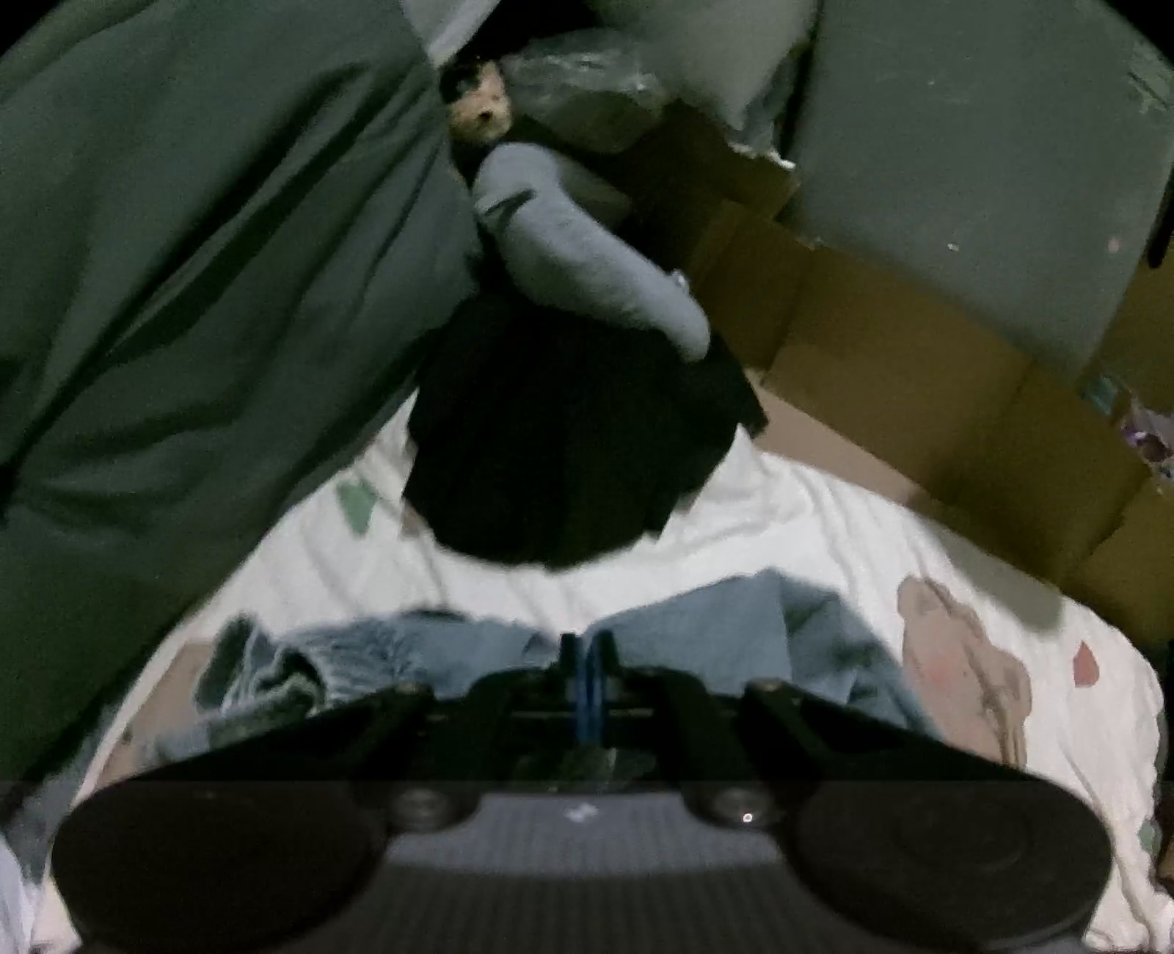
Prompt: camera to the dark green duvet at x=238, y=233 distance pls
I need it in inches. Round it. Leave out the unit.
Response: 10

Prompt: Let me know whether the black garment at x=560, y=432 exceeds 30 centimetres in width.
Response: nope

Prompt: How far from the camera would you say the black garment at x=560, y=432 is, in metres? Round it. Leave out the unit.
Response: 0.42

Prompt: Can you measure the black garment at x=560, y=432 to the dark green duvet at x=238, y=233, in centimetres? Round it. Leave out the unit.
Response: 28

